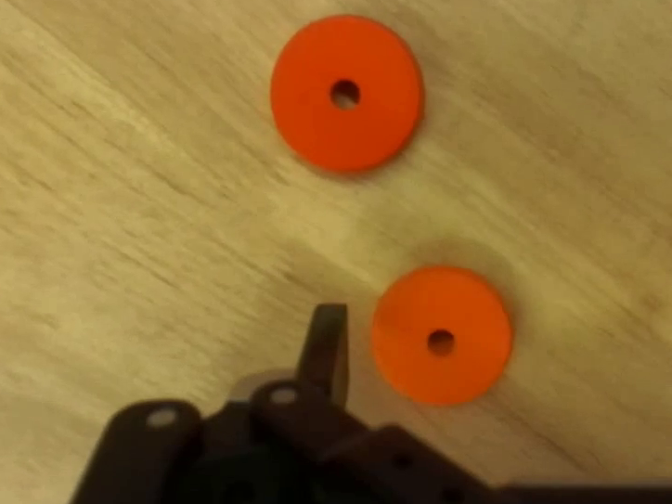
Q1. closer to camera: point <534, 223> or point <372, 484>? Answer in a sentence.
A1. I'd say point <372, 484>.

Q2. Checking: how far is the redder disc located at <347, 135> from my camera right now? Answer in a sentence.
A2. That's 16.3 cm.

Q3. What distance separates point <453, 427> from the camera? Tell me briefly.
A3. About 18.8 cm.

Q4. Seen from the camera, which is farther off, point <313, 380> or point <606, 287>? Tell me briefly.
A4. Point <606, 287>, by depth.

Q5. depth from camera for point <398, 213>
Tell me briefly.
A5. 17.6 cm or so.

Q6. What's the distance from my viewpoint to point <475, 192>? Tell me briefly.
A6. Close to 17.3 cm.

